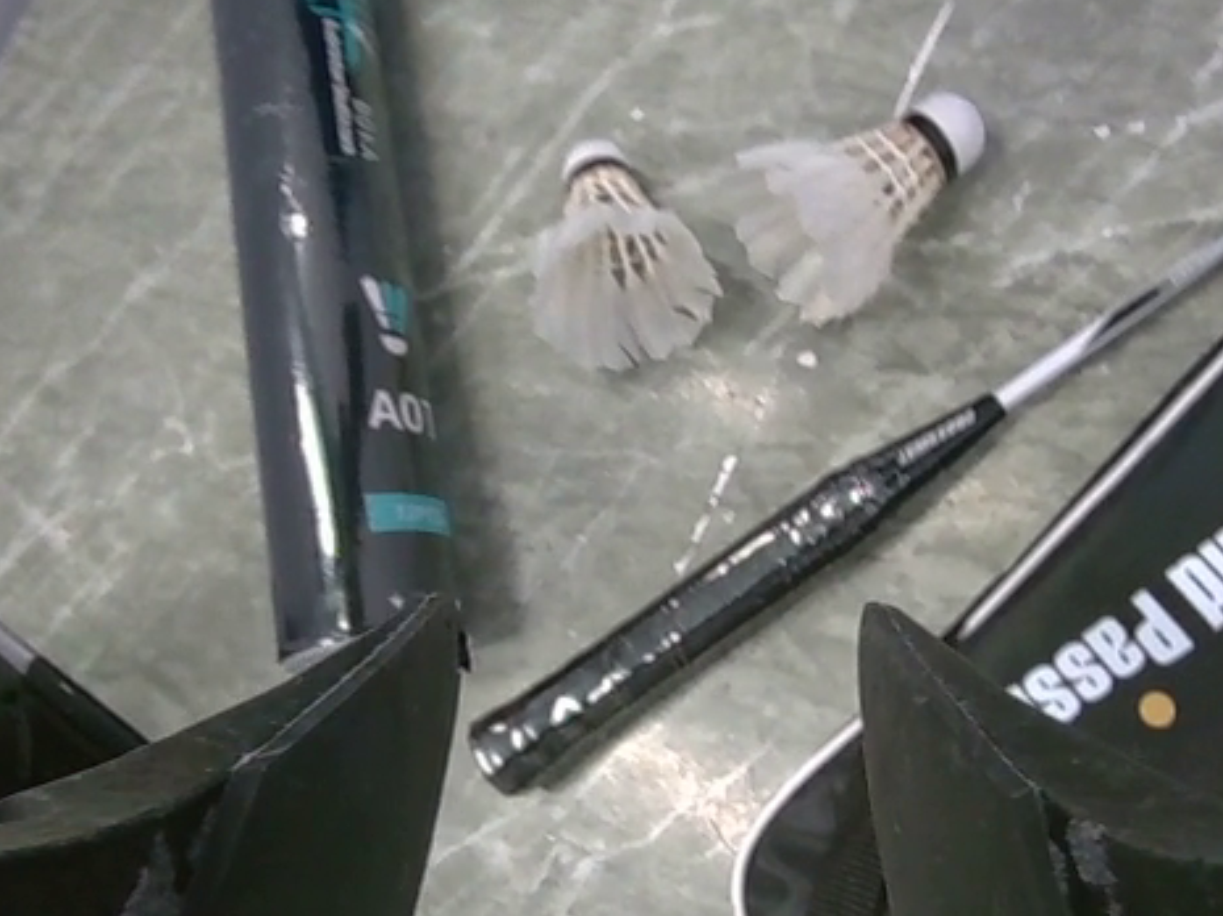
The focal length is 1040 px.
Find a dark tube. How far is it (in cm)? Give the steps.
Pixel: (345, 419)
Opposite edges: (240, 270), (405, 253)
Size in pixels = √((405 − 240)² + (270 − 253)²) = 166 px
Physical size ≈ 6.1 cm
Distance from the camera = focal length × physical size ÷ size in pixels = 1040 × 6.1 ÷ 166 = 38.2 cm
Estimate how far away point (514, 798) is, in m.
0.371
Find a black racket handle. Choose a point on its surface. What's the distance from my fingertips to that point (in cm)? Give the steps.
Where the fingertips would meet: at (653, 628), depth ≈ 14.9 cm
Black racket handle: at (540, 730), depth ≈ 34.5 cm
Forward = object depth − fingertip depth = 34.5 − 14.9 = 19.6 cm
Right of the fingertips ≈ -4.5 cm
Down from the fingertips ≈ 5.8 cm
Straight-line distance = √(forward² + right² + down²) = √(19.6² + (-4.5)² + 5.8²) = 20.9 cm
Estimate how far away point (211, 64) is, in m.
0.504
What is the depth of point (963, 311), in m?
0.344
